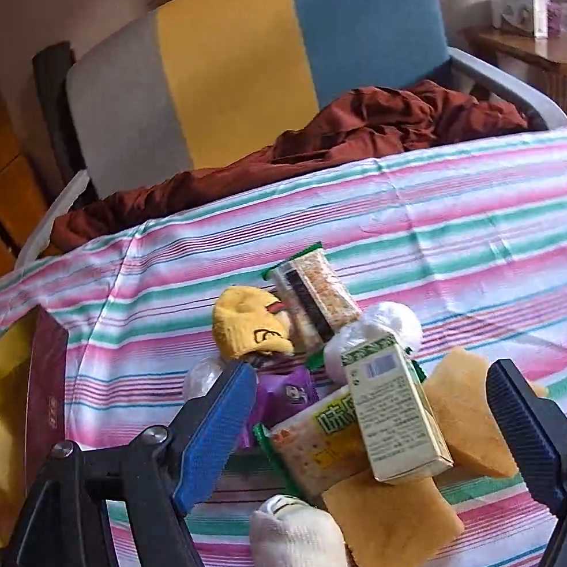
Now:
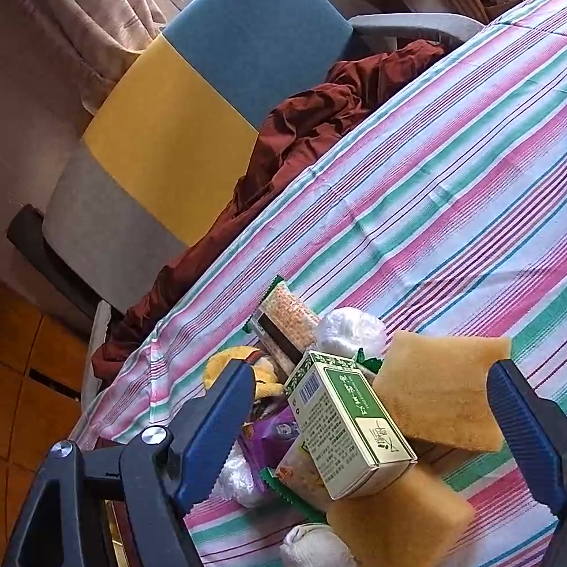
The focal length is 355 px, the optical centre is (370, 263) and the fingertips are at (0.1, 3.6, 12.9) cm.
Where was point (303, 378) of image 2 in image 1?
[375, 353]
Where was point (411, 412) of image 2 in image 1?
[456, 421]
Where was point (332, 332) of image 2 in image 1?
[383, 321]
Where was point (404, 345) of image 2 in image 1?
[463, 361]
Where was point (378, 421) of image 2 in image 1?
[431, 418]
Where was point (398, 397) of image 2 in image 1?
[447, 404]
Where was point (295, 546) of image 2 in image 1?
[280, 516]
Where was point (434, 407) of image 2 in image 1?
[474, 423]
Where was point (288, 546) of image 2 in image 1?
[267, 513]
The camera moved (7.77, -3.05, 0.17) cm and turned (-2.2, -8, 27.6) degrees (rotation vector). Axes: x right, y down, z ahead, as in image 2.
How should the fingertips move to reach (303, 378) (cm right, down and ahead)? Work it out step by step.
In image 1: (375, 353)
Lens distortion: small
Corrected for the turn = (375, 353) rotated by (2.2, 8, -27.6) degrees = (461, 316)
Shift in x = 461 - 303 = 158 px
Pixels from centre = 461 - 370 = 91 px
Depth = (focal length * move right - pixels from centre * move ahead) / shift = (355 * 7.77 - 91 * 0.17) / 158 = (2758.35 - 15.47) / 158 = 2742.88 / 158 = 17.4 cm
Right of the camera: about -3.4 cm
Down from the camera: about 5.9 cm
From the fingertips = (right, down, depth) - fingertips = (-3.4, 5.9, 17.4) - (0.1, 3.6, 12.9) = (-3.5, 2.3, 4.5) cm
Would the fingertips close on that exact spot? no
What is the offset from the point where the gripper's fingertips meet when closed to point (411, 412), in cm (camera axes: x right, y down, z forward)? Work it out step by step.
In image 1: (456, 421)
Lens distortion: too large to triangulate
Depth by eye: about 15.9 cm
Right of the camera: about 2.0 cm
Down from the camera: about 7.1 cm
From the fingertips = (right, down, depth) - fingertips = (2.0, 7.1, 15.9) - (0.1, 3.6, 12.9) = (1.9, 3.5, 3.0) cm
Would the fingertips close on that exact spot? no
